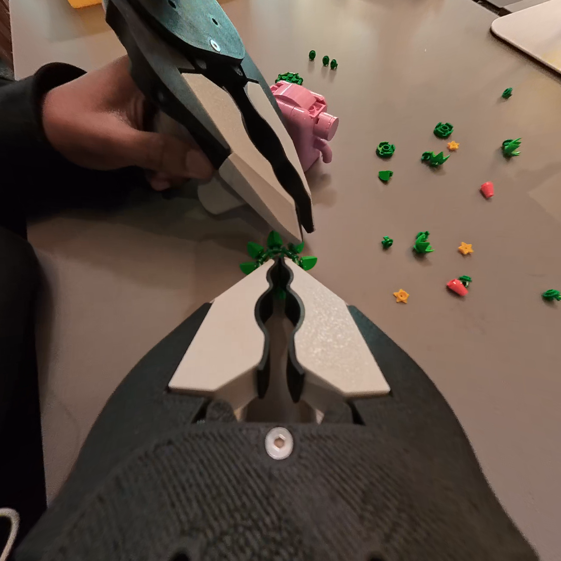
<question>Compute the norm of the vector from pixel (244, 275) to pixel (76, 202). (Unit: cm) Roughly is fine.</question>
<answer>Estimated: 17 centimetres.</answer>
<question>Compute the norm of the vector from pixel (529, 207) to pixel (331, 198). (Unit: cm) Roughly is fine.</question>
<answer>Estimated: 16 centimetres.</answer>
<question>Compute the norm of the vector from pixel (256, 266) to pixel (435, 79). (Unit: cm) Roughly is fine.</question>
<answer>Estimated: 30 centimetres.</answer>
